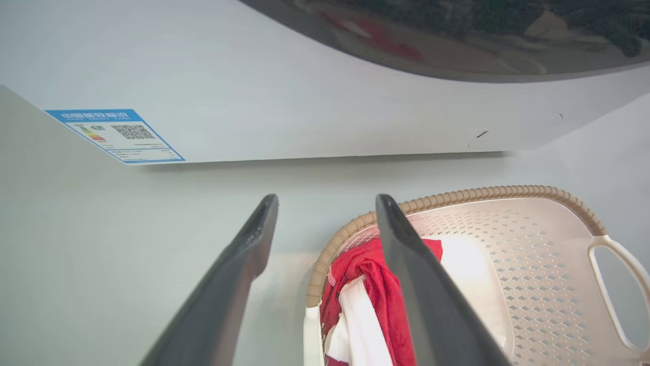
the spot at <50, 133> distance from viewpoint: 30cm
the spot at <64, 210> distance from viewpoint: 29cm
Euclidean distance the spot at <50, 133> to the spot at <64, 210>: 10cm
